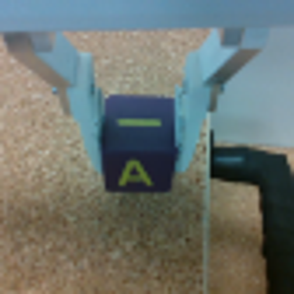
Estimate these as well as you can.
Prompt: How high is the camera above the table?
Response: Roughly 7.0 inches.

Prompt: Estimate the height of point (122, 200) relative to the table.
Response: Roughly 0.0 inches.

